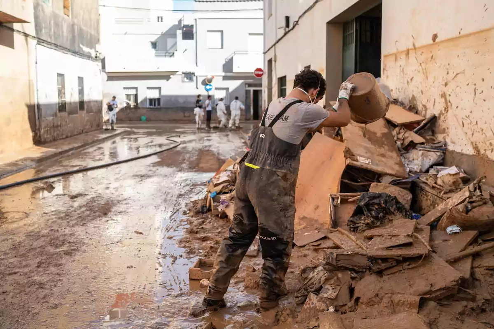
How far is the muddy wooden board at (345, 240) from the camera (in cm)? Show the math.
Edges: (327, 235), (360, 249)
Real size ≈ 34.2 cm
Apparent size = √((360 − 327)² + (249 − 235)²) = 36 px
Focal length ≈ 470 px
Depth = focal length × real size ÷ apparent size = 470 × 34.2 ÷ 36 = 446.5 cm
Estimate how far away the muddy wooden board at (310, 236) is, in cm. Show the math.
Edges: (294, 243), (325, 229)
Real size ≈ 37.2 cm
Apparent size = √((325 − 294)² + (243 − 229)²) = 34 px
Depth = focal length × real size ÷ apparent size = 470 × 37.2 ÷ 34 = 514.2 cm
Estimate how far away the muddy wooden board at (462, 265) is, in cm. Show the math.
Edges: (449, 264), (472, 264)
Real size ≈ 17.7 cm
Apparent size = 472 − 449 = 23 px
Depth = focal length × real size ÷ apparent size = 470 × 17.7 ÷ 23 = 361.7 cm
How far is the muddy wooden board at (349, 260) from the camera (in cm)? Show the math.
Edges: (323, 257), (369, 263)
Real size ≈ 37.2 cm
Apparent size = √((369 − 323)² + (263 − 257)²) = 46 px
Depth = focal length × real size ÷ apparent size = 470 × 37.2 ÷ 46 = 380.1 cm
